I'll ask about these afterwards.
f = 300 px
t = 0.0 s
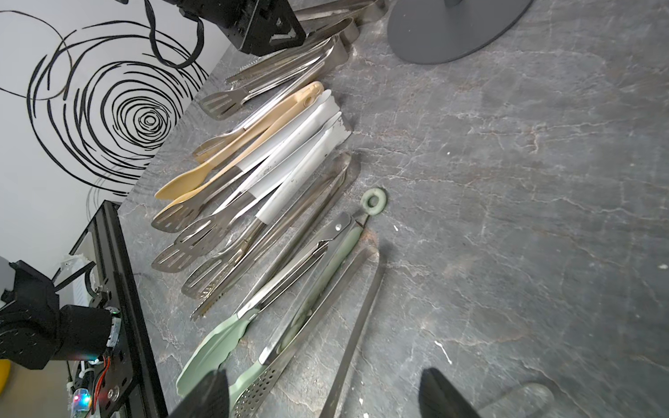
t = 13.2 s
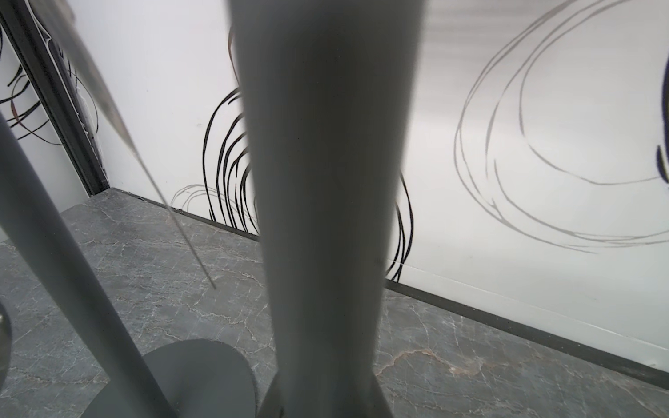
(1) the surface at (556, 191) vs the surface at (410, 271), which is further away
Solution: The surface at (410, 271)
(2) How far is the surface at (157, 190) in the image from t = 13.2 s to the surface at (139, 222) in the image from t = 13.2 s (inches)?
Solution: About 3.1 inches
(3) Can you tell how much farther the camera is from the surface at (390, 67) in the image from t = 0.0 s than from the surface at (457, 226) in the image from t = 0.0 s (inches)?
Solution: About 3.7 inches
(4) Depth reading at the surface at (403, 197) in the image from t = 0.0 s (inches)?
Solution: About 10.1 inches
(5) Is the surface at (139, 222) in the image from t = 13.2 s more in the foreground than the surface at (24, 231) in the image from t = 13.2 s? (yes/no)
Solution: No
